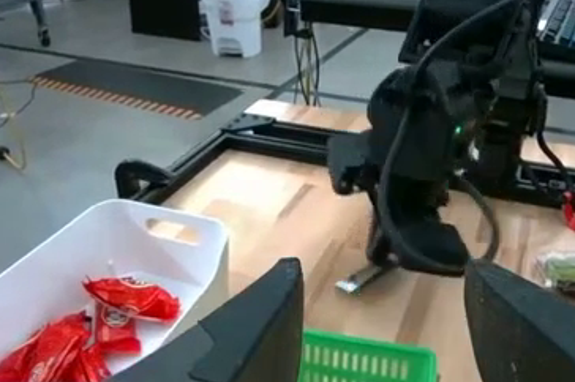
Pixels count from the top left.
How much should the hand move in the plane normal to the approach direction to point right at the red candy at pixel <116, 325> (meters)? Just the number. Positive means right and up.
(-0.197, -0.194)
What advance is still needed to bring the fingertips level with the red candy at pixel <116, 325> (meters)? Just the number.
0.262
